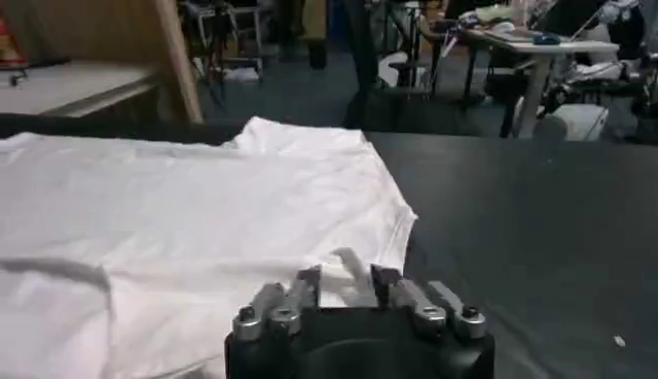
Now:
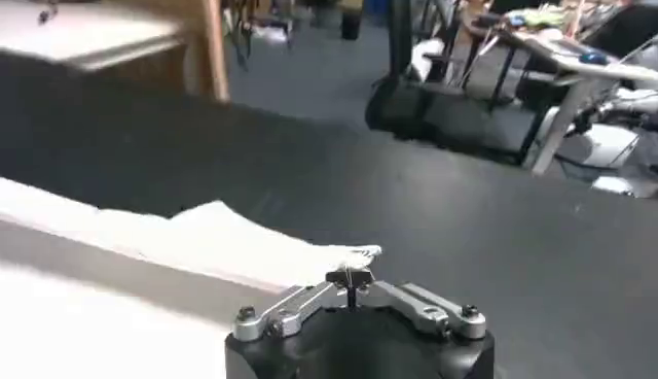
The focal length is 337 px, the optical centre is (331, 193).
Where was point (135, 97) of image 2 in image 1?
[108, 133]
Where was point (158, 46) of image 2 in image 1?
[128, 94]
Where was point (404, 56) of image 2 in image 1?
[369, 66]
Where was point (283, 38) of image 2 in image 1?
[255, 76]
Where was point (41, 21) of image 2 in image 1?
[12, 84]
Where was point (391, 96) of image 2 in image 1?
[364, 107]
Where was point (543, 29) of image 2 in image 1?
[496, 24]
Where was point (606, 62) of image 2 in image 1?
[557, 41]
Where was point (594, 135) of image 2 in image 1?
[564, 115]
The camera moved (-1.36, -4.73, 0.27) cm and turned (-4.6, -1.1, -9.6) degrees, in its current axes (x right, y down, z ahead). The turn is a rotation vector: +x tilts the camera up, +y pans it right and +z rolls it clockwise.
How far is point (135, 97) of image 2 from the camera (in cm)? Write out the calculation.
Same point in image 1: (108, 133)
Lens distortion: small
With the camera's turn undone = (108, 133) rotated by (4.6, 1.1, 9.6) degrees = (128, 69)
Shift in y = 69 - 97 = -28 px
Pixels from centre = 69 - 193 = -124 px
Depth = (focal length × move down - pixels from centre × move ahead) / shift = (337 × (-4.73) - (-124) × 0.27) / (-28) = (-1594.01 - (-33.48)) / (-28) = -1560.53 / (-28) = 55.7 cm
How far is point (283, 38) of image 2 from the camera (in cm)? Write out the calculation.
Same point in image 1: (255, 76)
Lens distortion: small
With the camera's turn undone = (255, 76) rotated by (4.6, 1.1, 9.6) degrees = (283, 34)
Shift in y = 34 - 38 = -4 px, too small to triangulate
Depth by eye ≈ 431.6 cm
